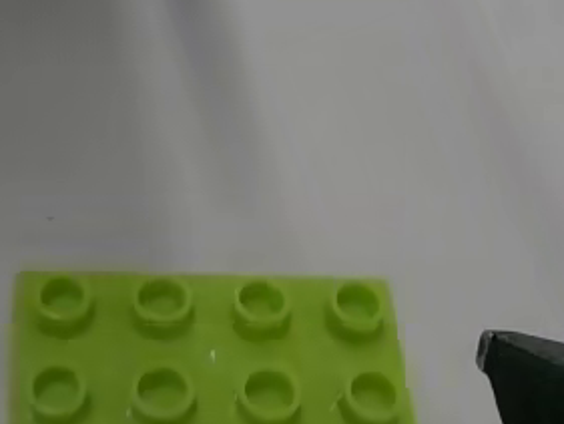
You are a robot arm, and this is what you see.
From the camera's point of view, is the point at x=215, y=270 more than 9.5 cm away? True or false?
true

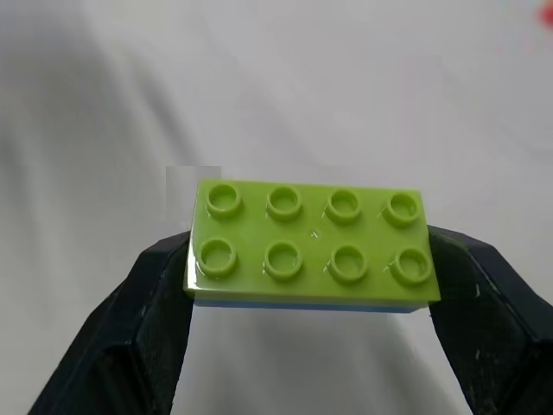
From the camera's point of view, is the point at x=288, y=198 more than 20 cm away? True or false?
false

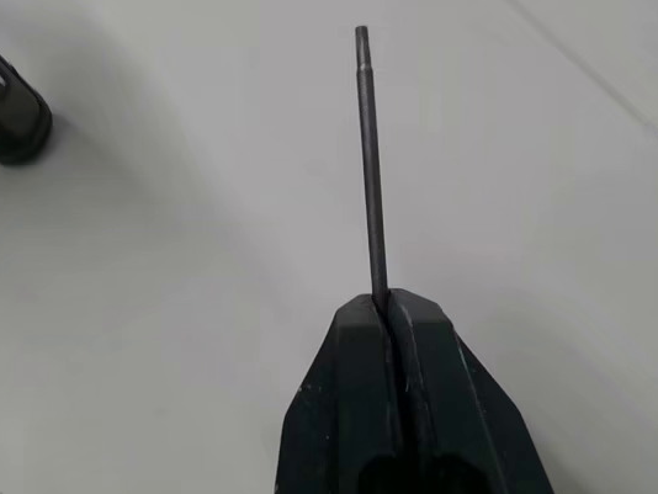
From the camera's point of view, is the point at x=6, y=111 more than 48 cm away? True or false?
false

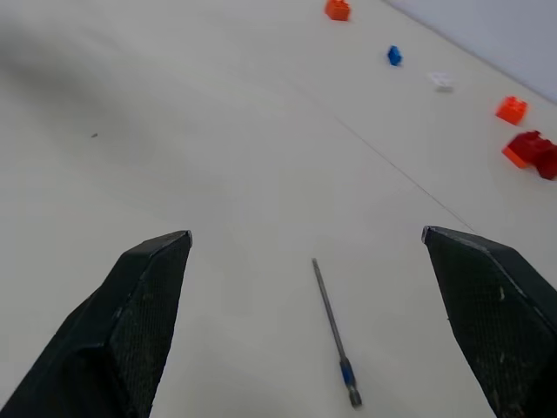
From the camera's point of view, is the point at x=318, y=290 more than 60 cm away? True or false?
false

